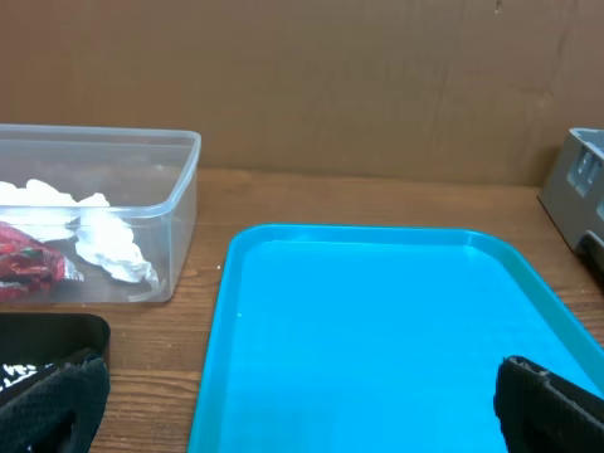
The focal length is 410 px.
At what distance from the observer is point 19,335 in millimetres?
278

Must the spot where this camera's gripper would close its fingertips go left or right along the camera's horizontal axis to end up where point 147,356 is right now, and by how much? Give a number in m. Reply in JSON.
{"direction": "left", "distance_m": 0.114}

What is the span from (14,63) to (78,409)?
2.100 ft

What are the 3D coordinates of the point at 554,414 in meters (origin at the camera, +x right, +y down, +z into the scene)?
(0.047, 0.035, 0.075)

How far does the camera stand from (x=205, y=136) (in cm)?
59.7

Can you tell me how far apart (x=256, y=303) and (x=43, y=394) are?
0.289 metres

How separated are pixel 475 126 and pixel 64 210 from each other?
1.727ft

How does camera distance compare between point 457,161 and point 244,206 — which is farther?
point 457,161

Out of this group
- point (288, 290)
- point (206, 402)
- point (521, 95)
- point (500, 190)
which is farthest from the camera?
point (500, 190)

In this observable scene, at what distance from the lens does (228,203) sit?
1.717ft

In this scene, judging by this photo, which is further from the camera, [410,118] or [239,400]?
[410,118]

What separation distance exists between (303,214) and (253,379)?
0.254m

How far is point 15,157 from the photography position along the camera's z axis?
1.426ft

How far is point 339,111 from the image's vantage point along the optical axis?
575mm

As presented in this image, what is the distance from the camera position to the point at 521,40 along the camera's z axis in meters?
0.525

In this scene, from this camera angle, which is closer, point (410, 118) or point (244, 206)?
point (244, 206)

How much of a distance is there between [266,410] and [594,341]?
0.265m

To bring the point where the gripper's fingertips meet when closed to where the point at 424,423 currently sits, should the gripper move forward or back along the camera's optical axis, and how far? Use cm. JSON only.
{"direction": "forward", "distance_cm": 17.2}

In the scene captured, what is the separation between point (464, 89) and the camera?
1.829 feet

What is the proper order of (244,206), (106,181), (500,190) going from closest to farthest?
(106,181)
(244,206)
(500,190)

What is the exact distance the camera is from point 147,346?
311mm

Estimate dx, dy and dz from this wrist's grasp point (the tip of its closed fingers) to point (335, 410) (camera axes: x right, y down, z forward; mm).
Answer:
(23, 89, 176)

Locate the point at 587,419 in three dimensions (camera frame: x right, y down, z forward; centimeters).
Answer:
(4.7, 3.2, 6.6)

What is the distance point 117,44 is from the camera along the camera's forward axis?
53.9cm

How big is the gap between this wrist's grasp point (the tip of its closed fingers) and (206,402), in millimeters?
191

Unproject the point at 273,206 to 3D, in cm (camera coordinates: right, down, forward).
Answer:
(-3.6, -2.5, 52.0)

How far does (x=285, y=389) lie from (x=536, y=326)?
0.752 ft
